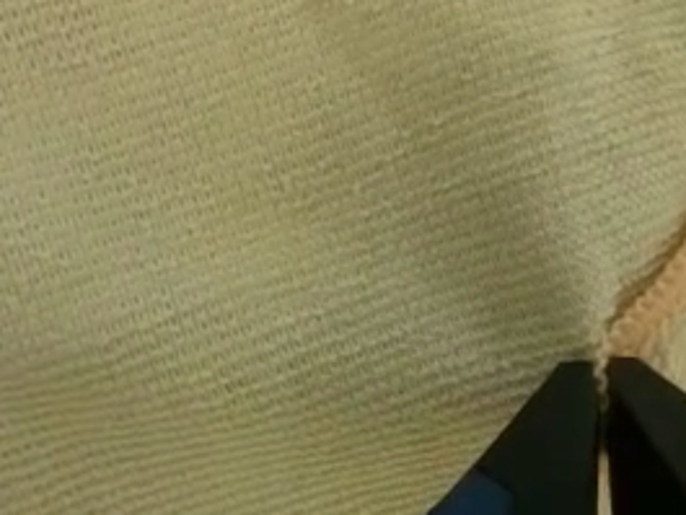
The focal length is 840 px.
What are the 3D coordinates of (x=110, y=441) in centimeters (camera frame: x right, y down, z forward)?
(-3.0, 2.5, 12.1)

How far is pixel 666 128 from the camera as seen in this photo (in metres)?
0.122

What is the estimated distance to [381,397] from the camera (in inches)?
4.85

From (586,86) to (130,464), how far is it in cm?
8.2

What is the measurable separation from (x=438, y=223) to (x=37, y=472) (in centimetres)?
6.3

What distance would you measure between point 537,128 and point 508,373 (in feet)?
0.120

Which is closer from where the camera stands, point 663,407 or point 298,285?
point 663,407

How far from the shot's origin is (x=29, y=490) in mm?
120

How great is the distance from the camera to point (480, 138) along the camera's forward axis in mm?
118

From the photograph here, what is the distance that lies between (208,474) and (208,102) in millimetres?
51

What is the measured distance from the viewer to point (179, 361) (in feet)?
0.391

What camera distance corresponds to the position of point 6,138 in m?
0.114

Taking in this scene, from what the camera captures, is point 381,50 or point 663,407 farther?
point 381,50

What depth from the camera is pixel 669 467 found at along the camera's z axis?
0.229 ft

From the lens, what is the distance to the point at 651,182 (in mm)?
123

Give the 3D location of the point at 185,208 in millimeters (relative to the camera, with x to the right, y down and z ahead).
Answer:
(-20, -7, 117)

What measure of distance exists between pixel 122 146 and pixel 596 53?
0.066 metres

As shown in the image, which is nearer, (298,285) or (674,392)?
(674,392)

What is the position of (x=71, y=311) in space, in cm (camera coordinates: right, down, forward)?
(-3.4, 0.7, 11.6)

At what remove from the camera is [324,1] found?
116 millimetres

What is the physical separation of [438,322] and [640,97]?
4.5 centimetres
